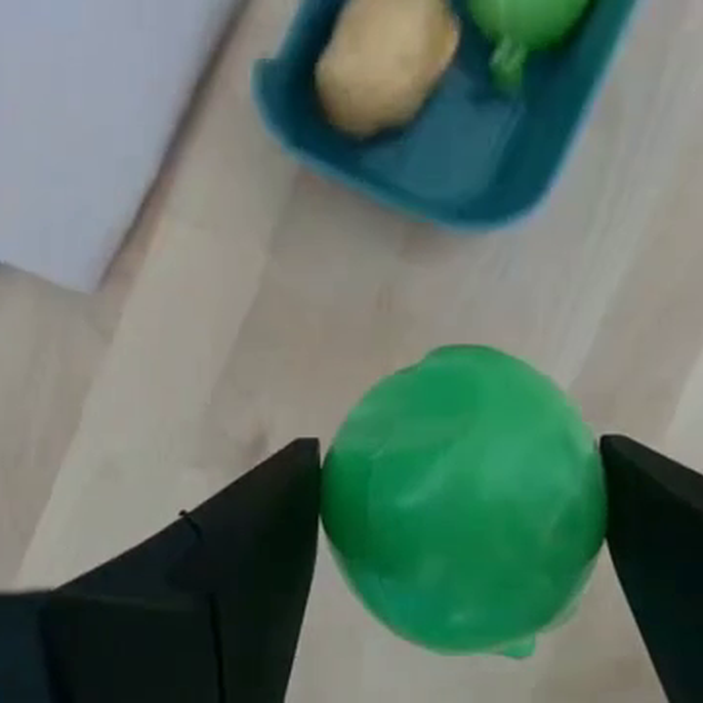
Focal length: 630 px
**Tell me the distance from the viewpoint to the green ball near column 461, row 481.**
7.9 cm.

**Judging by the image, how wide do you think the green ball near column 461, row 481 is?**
4.0 cm.

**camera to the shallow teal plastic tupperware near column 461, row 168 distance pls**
25.2 cm.

